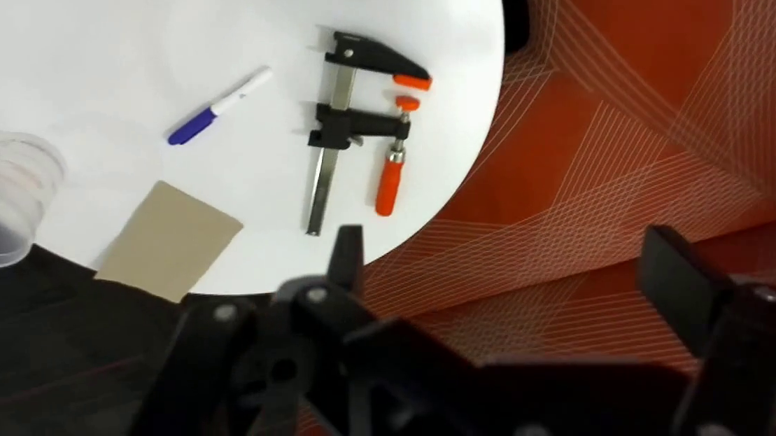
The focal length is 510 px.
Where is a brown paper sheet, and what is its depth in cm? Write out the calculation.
Pixel: (171, 242)
Edge pixels: (128, 222), (202, 273)
Span in the image = √((202 - 128)² + (273 - 222)²) = 90 px
Physical span ≈ 10.9 cm
Depth = focal length × physical span / span in the image = 510 × 10.9 / 90 = 61.8 cm
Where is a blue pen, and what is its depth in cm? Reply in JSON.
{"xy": [195, 125], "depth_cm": 53.2}
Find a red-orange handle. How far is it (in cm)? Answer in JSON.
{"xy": [388, 186], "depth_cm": 60.1}
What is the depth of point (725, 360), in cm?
8.7
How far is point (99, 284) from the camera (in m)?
1.62
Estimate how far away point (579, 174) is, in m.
1.01
